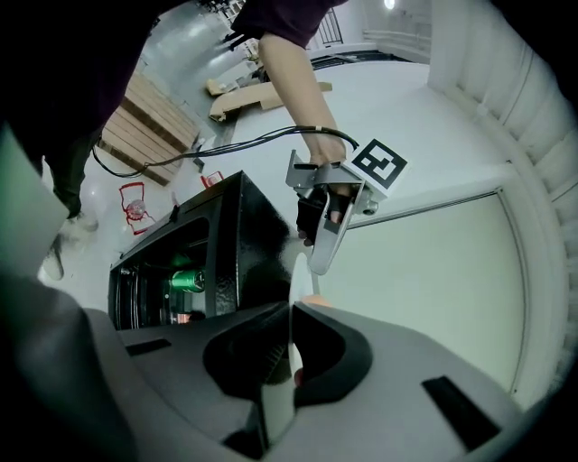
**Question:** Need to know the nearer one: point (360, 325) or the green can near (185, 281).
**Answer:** Point (360, 325).

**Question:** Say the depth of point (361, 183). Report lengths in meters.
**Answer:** About 0.135 meters.

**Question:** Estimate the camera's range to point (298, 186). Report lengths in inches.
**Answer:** About 7.5 inches.

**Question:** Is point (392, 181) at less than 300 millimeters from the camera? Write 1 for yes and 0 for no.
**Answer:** 1

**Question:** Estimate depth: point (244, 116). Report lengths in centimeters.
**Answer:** About 137.7 centimeters.

